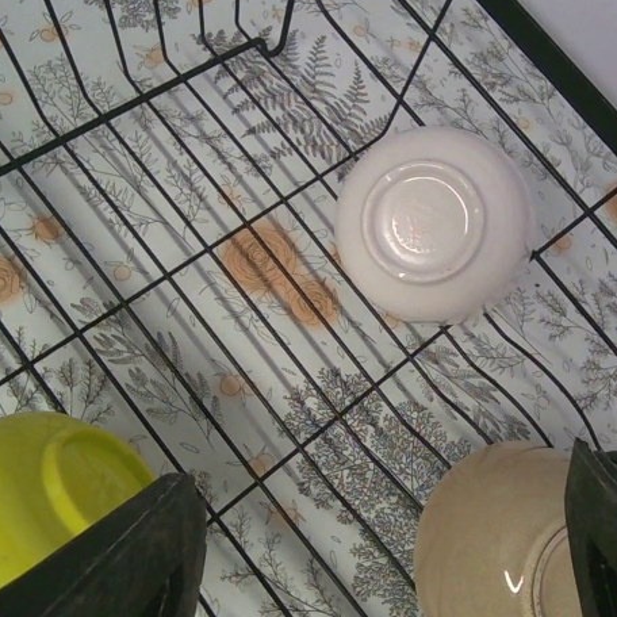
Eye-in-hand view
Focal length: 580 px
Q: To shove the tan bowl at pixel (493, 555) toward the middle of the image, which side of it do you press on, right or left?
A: Right
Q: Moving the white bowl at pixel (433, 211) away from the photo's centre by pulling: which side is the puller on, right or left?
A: Right
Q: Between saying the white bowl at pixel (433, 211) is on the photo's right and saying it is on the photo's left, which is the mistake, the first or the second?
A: The second
